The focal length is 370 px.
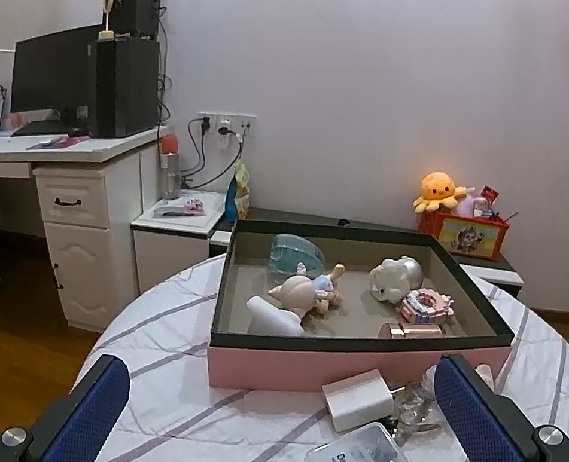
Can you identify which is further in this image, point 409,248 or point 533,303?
point 533,303

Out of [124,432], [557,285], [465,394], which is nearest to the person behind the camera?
[465,394]

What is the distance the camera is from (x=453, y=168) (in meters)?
1.413

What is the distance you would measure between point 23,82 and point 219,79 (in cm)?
94.3

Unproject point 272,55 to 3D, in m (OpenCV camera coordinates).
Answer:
(-0.045, -0.690, 1.334)

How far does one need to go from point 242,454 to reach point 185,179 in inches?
56.62

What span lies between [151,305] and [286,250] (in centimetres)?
16.5

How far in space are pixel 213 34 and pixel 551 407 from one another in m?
1.533

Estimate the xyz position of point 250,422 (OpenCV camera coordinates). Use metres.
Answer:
(-0.026, 0.146, 0.255)

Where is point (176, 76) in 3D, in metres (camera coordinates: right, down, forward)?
(-0.448, -0.650, 1.401)

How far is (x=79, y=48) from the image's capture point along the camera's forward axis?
1.222 m

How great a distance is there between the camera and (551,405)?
0.869 ft

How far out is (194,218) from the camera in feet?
4.278

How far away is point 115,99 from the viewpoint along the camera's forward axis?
113.0 centimetres

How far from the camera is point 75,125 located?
4.329 feet

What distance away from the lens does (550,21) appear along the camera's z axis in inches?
42.90

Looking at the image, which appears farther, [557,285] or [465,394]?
[557,285]

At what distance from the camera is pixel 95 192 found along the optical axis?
3.423 feet

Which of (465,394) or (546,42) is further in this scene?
(546,42)

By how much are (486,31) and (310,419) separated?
155.2 centimetres

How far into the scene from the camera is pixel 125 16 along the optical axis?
105.8 cm

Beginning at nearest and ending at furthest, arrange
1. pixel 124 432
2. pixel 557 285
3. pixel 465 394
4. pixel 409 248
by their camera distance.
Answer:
pixel 465 394 → pixel 124 432 → pixel 409 248 → pixel 557 285

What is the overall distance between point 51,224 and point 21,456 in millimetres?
1295
